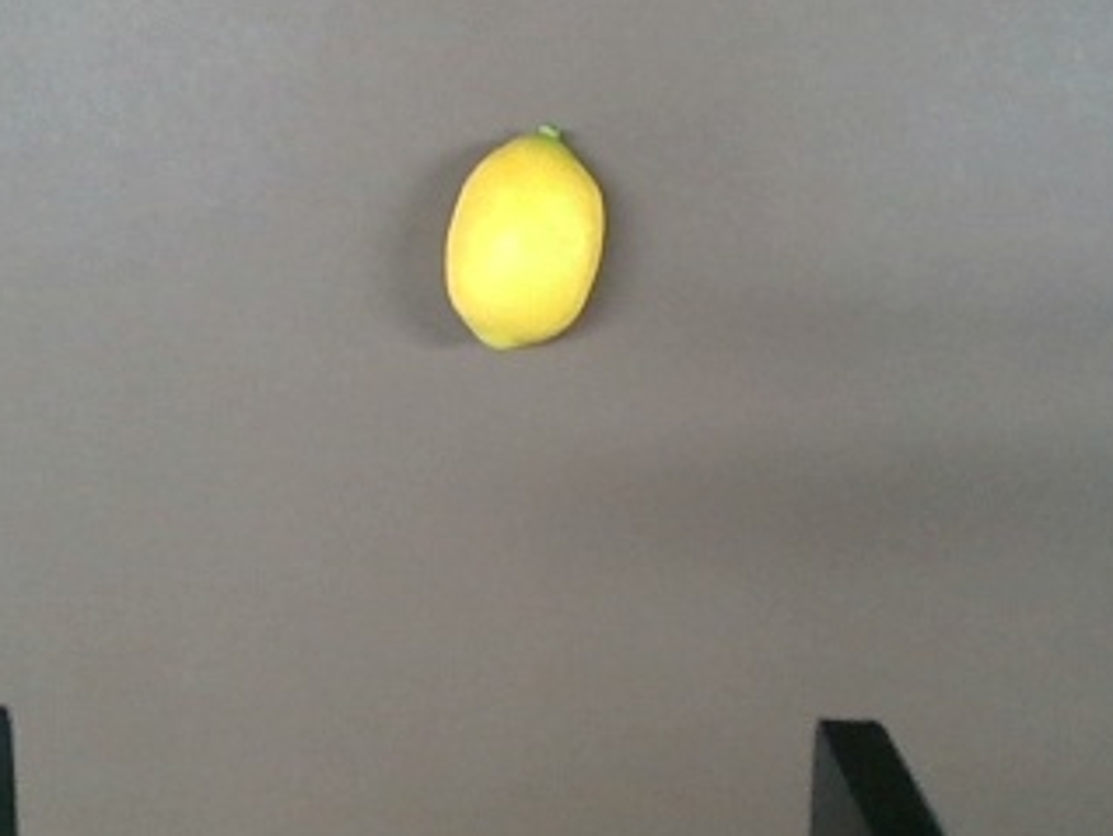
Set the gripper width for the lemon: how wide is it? 65 millimetres.
